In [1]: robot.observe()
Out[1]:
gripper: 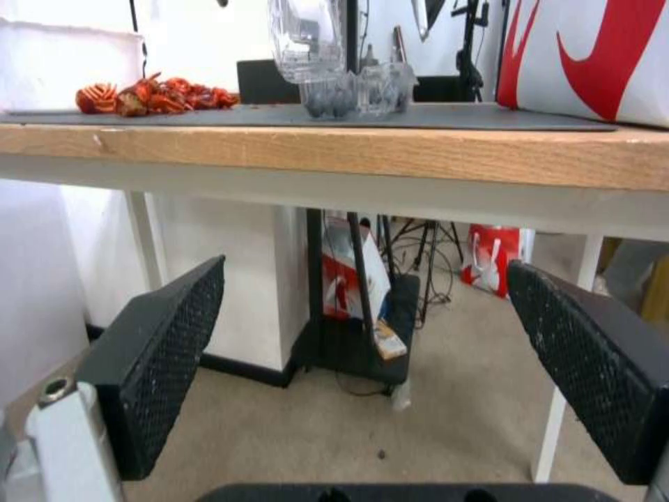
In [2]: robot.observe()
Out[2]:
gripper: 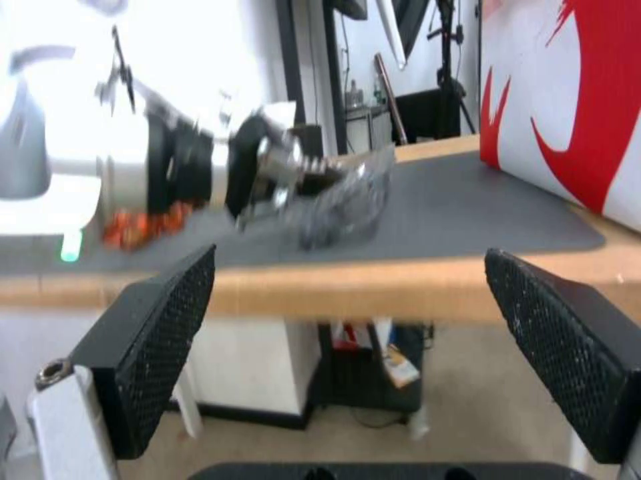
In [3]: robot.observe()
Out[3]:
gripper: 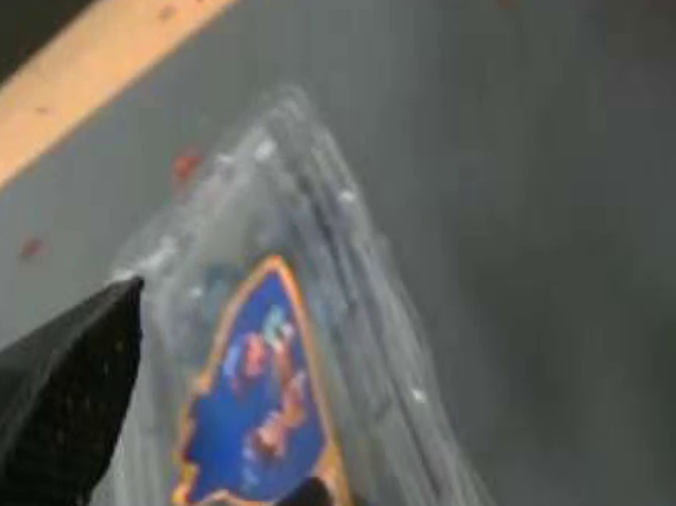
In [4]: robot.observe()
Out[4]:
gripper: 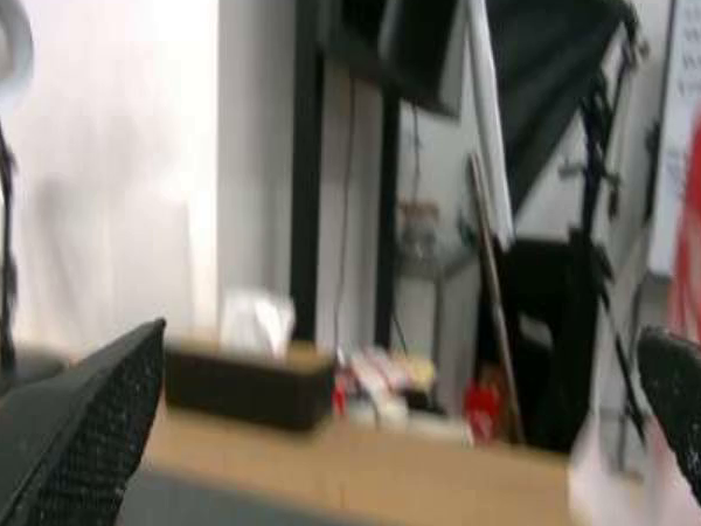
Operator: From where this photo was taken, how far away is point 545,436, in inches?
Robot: The camera is 86.1 inches from point 545,436.
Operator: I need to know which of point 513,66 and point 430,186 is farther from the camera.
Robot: Point 430,186.
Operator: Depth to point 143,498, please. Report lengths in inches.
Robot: 22.7 inches or so.
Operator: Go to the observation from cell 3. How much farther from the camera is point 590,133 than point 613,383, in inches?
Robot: Around 1.9 inches, I think.
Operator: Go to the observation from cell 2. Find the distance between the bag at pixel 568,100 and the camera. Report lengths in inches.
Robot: Roughly 9.9 inches.
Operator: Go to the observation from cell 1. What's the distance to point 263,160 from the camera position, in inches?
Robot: Roughly 10.5 inches.
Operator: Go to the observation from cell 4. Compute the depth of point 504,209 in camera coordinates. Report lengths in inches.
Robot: 47.2 inches or so.
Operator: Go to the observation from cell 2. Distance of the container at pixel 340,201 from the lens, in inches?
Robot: The container at pixel 340,201 sits about 11.0 inches away.
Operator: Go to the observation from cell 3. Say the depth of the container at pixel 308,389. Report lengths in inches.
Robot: Estimated at 10.6 inches.
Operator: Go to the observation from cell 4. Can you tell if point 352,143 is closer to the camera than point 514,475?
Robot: no
